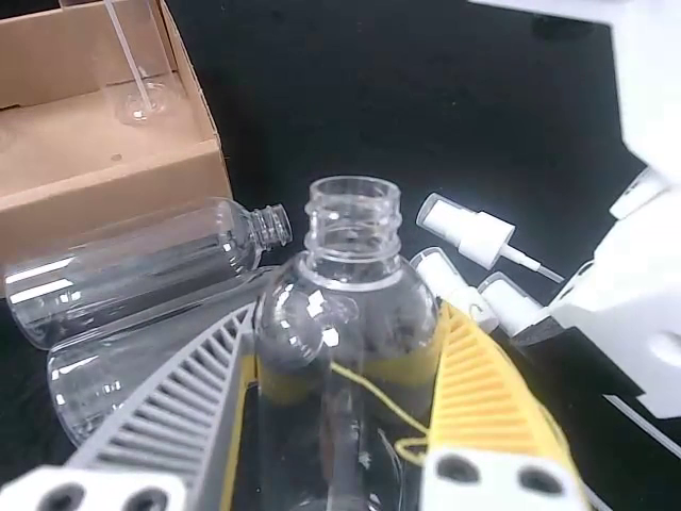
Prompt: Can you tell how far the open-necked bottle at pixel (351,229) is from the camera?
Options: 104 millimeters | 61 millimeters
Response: 104 millimeters

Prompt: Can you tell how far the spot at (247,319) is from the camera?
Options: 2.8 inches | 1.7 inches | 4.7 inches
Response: 4.7 inches

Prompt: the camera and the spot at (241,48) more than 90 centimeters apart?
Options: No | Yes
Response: No

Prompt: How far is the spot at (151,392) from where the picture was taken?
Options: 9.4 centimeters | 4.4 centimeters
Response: 9.4 centimeters

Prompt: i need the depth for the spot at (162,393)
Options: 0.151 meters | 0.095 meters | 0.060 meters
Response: 0.095 meters

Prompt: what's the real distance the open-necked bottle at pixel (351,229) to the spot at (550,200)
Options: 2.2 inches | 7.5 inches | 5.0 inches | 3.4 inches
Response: 7.5 inches

